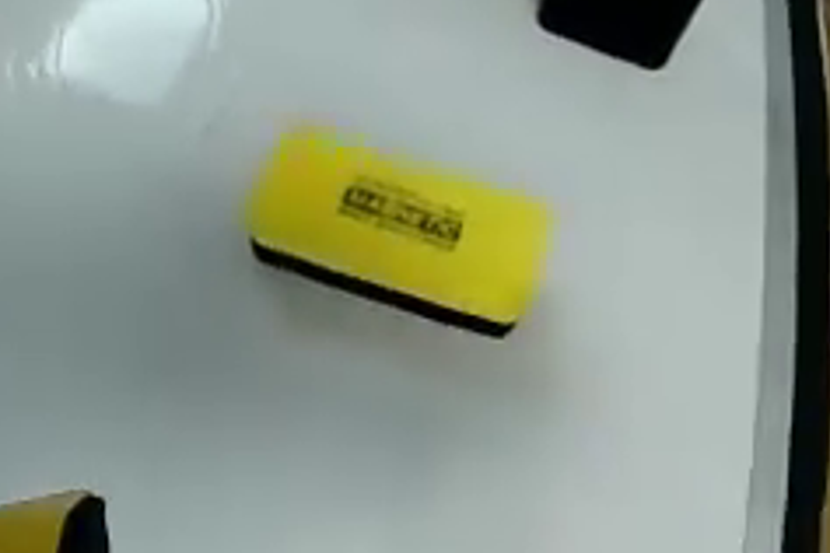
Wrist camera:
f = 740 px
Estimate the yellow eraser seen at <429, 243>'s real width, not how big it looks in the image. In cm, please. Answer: 5.4 centimetres
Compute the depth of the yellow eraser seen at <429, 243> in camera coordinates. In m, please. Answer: 0.267 metres
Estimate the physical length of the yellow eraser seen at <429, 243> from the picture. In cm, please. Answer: 11.1 centimetres
